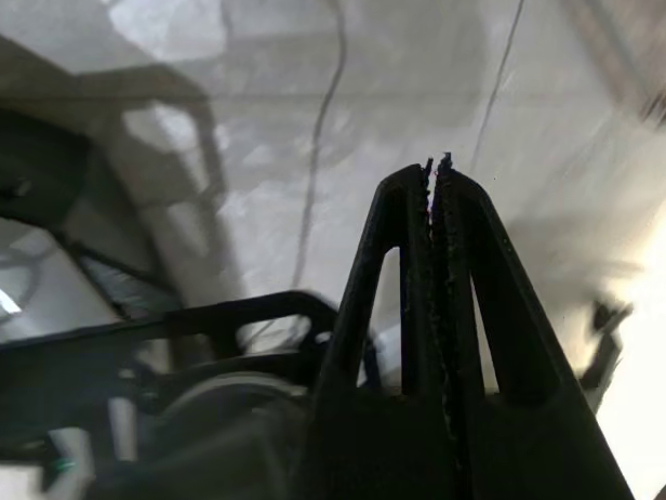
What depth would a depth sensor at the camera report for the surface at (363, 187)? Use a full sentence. The distance from the camera to the surface at (363, 187) is 0.799 m.
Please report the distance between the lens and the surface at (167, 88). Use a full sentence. Measured from the camera, the surface at (167, 88) is 0.665 m away.
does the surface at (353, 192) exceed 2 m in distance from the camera No
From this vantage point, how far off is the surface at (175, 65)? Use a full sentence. The depth of the surface at (175, 65) is 0.652 m.
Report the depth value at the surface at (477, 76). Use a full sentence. The surface at (477, 76) is at a depth of 0.719 m.
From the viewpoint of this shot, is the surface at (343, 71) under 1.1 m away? Yes
